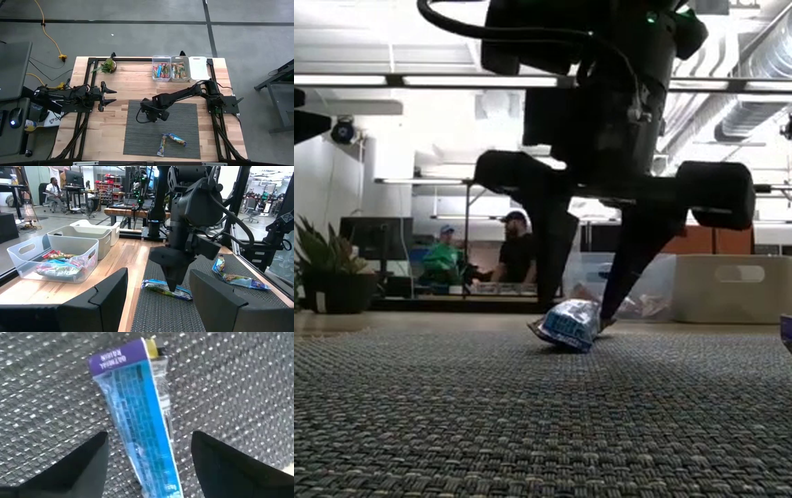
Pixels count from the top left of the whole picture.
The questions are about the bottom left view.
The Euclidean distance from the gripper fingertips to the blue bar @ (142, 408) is 1.6 cm.
